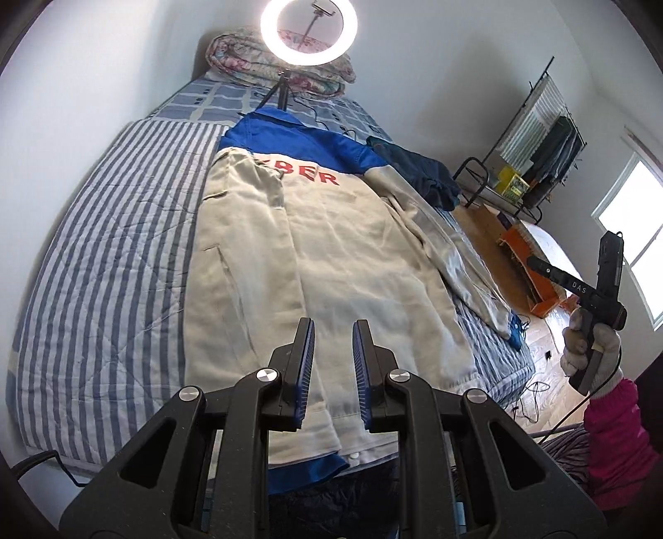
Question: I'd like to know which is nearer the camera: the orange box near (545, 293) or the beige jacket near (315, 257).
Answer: the beige jacket

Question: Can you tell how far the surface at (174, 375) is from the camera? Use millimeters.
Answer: approx. 207 mm

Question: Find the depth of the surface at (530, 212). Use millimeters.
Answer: approx. 2550 mm

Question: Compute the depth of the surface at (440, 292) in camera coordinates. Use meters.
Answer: approx. 0.451 m

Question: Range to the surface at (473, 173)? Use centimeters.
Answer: approx. 202.3 cm

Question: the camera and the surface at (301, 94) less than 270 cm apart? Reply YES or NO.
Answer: YES

